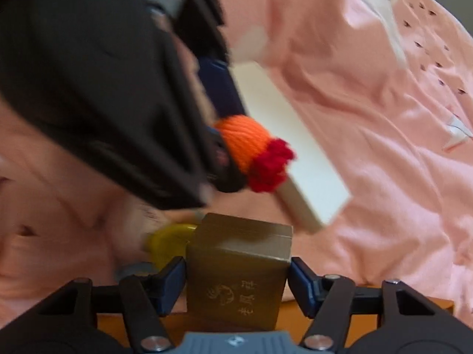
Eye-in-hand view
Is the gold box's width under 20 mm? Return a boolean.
false
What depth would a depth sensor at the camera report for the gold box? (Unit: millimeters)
126 mm
